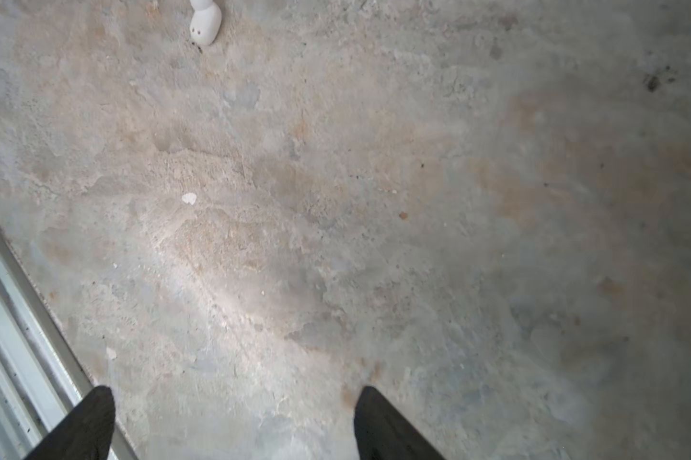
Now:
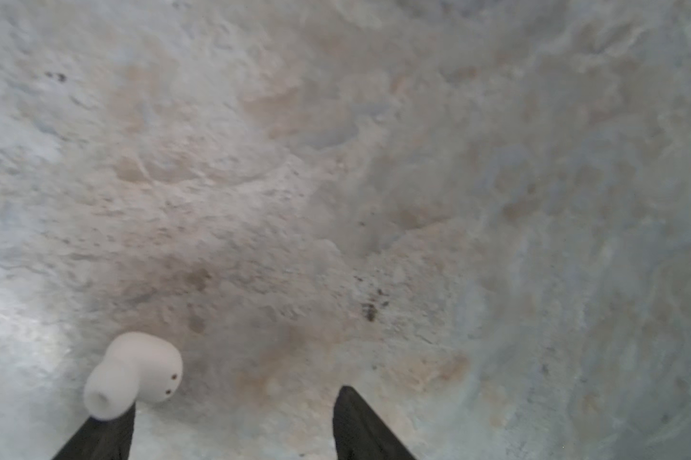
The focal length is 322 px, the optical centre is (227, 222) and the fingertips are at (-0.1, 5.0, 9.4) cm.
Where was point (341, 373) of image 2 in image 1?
[605, 127]
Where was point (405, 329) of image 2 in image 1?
[689, 109]
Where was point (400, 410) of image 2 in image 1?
[662, 187]
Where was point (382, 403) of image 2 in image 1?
[642, 172]
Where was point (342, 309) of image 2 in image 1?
[623, 73]
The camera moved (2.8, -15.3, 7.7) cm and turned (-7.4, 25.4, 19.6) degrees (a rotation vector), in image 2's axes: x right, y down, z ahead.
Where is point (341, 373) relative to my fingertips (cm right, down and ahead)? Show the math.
In image 1: (605, 127)
Lens distortion: small
Corrected for the turn = (605, 127) rotated by (7.4, -25.4, -19.6) degrees = (342, 40)
Parallax in y = 40 − 373 = -333 px
Pixels from centre = 40 − 222 = -182 px
Depth = (focal length × move down − pixels from centre × move ahead) / parallax = (322 × (-15.3) − (-182) × 7.7) / (-333) = (-4926.6 − (-1401.4)) / (-333) = -3525.2 / (-333) = 10.6 cm
Right of the camera ≈ 3.8 cm
Down from the camera ≈ 4.6 cm
From the fingertips = (right, down, depth) − fingertips = (3.8, 4.6, 10.6) − (-0.1, 5.0, 9.4) = (3.9, -0.4, 1.2) cm
Between the fingers? maybe
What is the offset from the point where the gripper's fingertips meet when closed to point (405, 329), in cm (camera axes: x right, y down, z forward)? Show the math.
In image 1: (689, 109)
Lens distortion: small
Corrected for the turn = (689, 109) rotated by (7.4, -25.4, -19.6) degrees = (382, 19)
Parallax in y = 19 − 329 = -310 px
Pixels from centre = 19 − 222 = -203 px
Depth = (focal length × move down − pixels from centre × move ahead) / parallax = (322 × (-15.3) − (-203) × 7.7) / (-310) = (-4926.6 − (-1563.1)) / (-310) = -3363.5 / (-310) = 10.8 cm
Right of the camera ≈ 6.0 cm
Down from the camera ≈ 3.4 cm
From the fingertips = (right, down, depth) − fingertips = (6.0, 3.4, 10.8) − (-0.1, 5.0, 9.4) = (6.1, -1.6, 1.4) cm
Between the fingers? no
